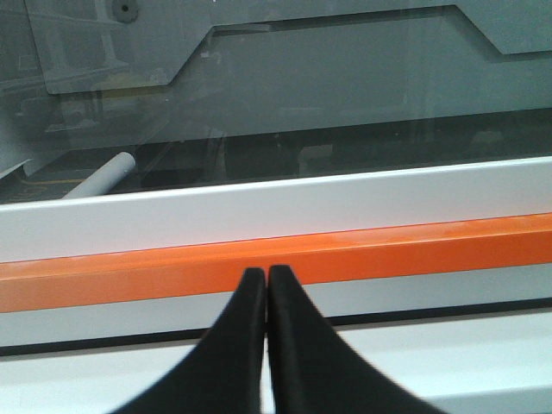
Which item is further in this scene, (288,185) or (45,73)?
(45,73)

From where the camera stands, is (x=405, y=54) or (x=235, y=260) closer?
(x=235, y=260)

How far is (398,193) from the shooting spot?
0.856ft

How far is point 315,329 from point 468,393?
0.206 meters

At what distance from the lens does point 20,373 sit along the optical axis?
27.4 centimetres

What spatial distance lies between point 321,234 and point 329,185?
0.106 feet

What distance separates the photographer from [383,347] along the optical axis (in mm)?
269

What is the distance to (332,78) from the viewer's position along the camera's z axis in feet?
3.093

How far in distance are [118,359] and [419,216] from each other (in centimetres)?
21.5

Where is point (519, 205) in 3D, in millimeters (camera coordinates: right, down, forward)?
(159, 10, 267)

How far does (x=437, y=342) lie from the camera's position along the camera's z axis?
10.58 inches

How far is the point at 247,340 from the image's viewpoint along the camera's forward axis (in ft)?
0.258

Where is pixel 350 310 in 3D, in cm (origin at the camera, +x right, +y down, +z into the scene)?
(5.7, 8.1, 28.5)

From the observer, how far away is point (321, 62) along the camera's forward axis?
0.930m

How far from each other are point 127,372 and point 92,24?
810 mm

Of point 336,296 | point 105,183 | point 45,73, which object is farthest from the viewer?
point 45,73

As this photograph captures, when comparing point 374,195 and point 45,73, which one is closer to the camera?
point 374,195

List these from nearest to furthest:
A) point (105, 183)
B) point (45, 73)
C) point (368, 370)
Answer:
point (368, 370), point (105, 183), point (45, 73)

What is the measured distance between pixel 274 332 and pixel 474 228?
20.9cm

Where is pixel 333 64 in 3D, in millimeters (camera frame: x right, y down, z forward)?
(149, -276, 932)

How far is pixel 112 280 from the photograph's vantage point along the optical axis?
0.826ft

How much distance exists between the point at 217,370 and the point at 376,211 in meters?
0.211

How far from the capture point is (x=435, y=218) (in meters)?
0.268
